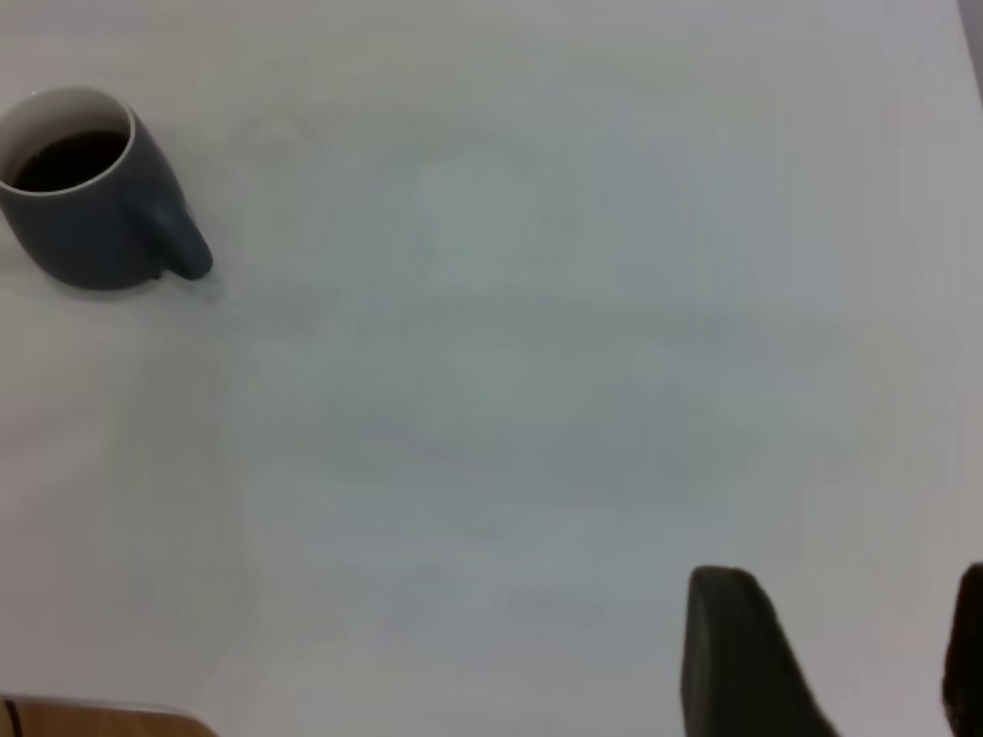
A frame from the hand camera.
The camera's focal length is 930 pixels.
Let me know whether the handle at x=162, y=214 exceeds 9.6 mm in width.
yep
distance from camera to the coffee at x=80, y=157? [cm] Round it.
about 51 cm
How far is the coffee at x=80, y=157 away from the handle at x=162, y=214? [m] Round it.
about 0.06 m
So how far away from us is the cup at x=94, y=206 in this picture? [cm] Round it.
about 47 cm
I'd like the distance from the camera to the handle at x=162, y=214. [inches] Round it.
about 20 in
